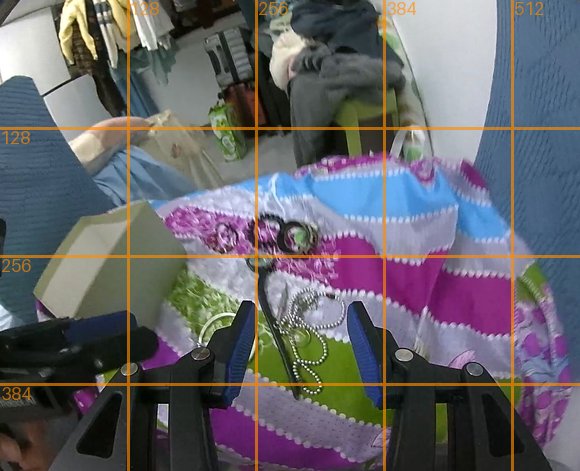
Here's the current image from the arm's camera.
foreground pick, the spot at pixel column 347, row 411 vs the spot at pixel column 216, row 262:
spot at pixel column 347, row 411
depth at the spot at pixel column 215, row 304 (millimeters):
263
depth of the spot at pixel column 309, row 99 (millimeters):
623
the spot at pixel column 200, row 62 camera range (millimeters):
1694
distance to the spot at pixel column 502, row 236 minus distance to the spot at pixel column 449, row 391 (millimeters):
157
